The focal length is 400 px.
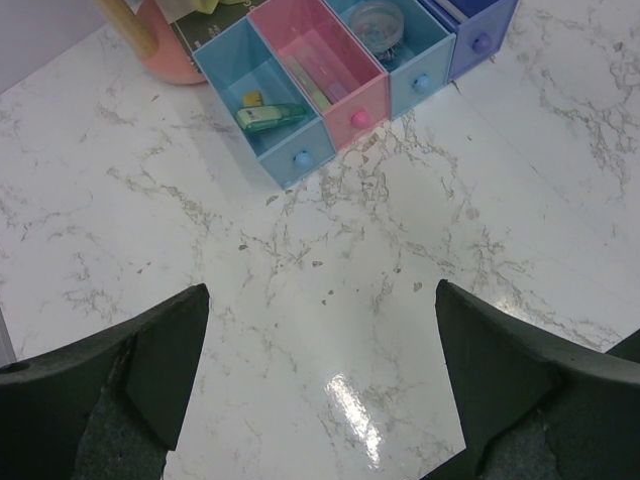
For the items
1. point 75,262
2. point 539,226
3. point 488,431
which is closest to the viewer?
point 488,431

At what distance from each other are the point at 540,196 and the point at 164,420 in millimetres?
395

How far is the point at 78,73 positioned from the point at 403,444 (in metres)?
0.63

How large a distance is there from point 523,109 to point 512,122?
2.0 centimetres

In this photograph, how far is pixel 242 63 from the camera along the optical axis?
47.7cm

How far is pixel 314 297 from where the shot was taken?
40.5 cm

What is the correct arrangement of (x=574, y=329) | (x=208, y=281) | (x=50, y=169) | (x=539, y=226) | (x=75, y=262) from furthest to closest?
1. (x=50, y=169)
2. (x=75, y=262)
3. (x=208, y=281)
4. (x=539, y=226)
5. (x=574, y=329)

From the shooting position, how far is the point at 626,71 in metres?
0.41

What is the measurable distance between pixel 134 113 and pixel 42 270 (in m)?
0.23

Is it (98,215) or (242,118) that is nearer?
(242,118)

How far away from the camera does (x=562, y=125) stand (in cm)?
40.4

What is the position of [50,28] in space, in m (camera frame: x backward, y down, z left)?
(-0.547, -0.292, 0.372)

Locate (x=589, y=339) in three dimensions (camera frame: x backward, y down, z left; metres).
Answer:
(-0.346, 0.089, -0.240)

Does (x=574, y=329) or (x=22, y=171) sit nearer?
(x=574, y=329)

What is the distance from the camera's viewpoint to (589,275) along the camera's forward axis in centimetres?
36.0

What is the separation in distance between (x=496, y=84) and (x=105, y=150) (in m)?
0.48

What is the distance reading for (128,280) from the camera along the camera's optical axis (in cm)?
45.2

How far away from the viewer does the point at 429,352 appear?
1.210 feet

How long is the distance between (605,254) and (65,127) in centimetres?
65.8

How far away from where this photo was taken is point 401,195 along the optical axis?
1.369ft

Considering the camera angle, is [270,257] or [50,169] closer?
[270,257]

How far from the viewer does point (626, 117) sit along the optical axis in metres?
0.39

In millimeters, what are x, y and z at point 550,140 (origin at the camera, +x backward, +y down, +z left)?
(-402, -103, -238)
